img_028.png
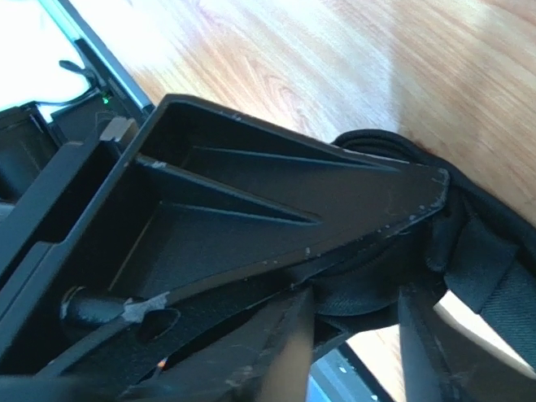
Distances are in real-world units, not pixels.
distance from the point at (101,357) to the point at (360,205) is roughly 6.9 centimetres
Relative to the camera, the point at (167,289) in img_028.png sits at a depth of 13.0 centimetres.
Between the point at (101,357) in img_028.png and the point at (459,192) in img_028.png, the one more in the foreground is the point at (101,357) in img_028.png.
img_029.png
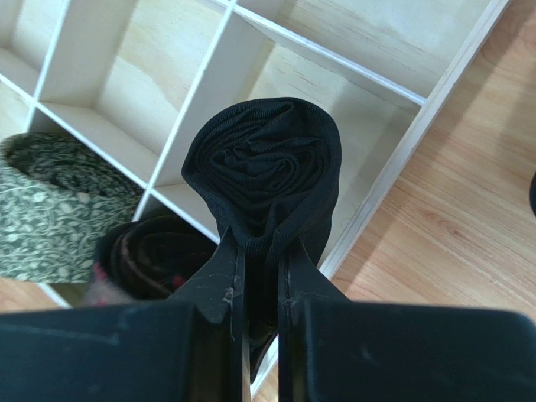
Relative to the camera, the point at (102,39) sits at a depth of 26.6 centimetres.
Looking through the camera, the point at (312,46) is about 18.0 centimetres away.
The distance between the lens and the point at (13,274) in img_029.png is 22.0 centimetres.
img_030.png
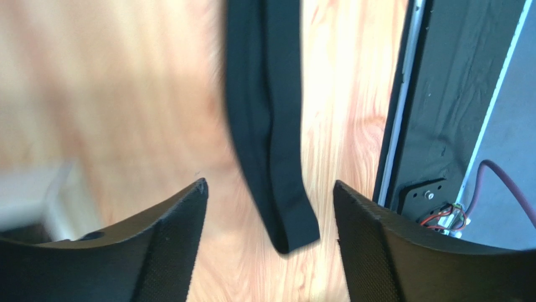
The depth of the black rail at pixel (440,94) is 28.5 centimetres.
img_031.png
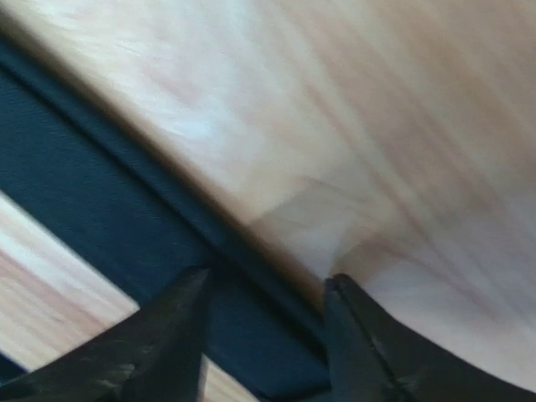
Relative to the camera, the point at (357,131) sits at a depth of 11.7 centimetres.
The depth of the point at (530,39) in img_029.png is 18.5 centimetres.
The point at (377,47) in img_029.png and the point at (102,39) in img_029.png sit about 18.7 centimetres from each other.
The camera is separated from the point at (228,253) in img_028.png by 13.4 centimetres.
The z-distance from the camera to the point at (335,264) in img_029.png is 18.4 centimetres.
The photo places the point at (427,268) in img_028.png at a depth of 14.7 centimetres.
